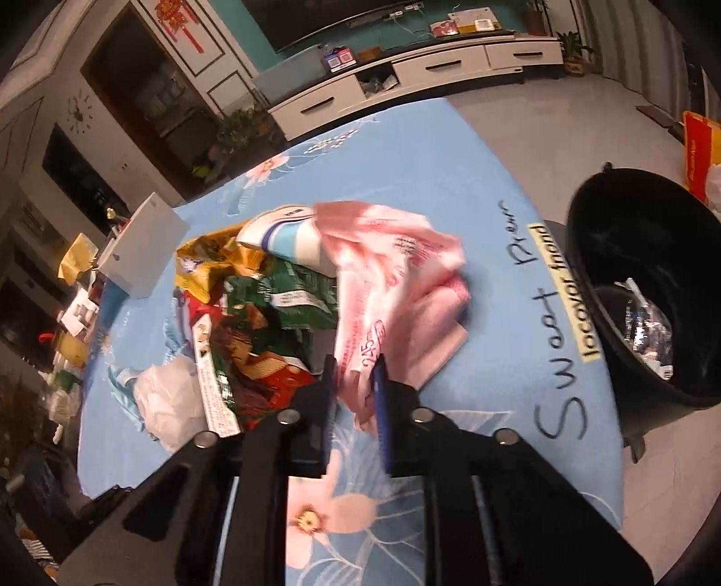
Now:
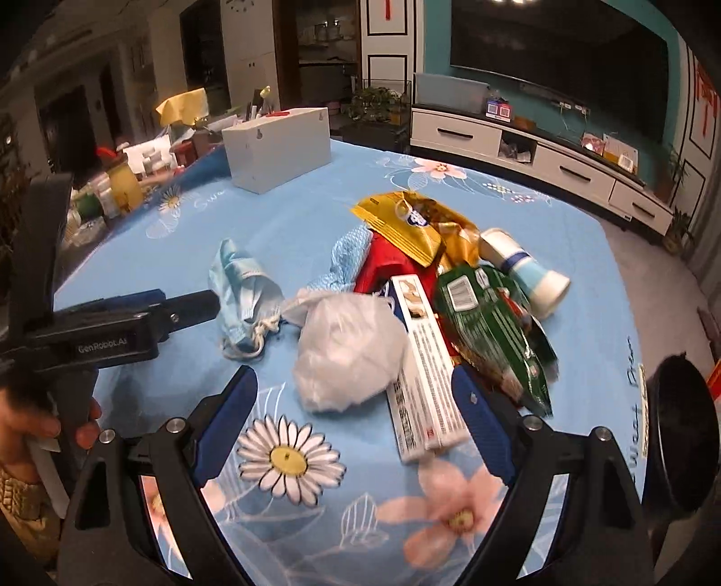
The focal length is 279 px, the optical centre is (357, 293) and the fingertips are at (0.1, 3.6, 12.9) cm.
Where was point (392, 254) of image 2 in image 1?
[194, 304]
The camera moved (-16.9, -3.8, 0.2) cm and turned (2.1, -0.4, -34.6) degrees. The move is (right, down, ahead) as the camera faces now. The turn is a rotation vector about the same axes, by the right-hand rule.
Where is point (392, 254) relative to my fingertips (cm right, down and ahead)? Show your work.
Same point in image 1: (194, 304)
Lens distortion: too large to triangulate
Depth by eye ≈ 23.8 cm
Right of the camera = (x - centre x) · depth / focal length = (392 - 357) · 23.8 / 279 = 3.0 cm
Down from the camera = (y - centre y) · depth / focal length = (254 - 293) · 23.8 / 279 = -3.3 cm
Offset = (right, down, depth) - fingertips = (3.0, -3.3, 23.8) - (0.1, 3.6, 12.9) = (2.9, -6.9, 10.9) cm
Would the fingertips close on that exact spot? no
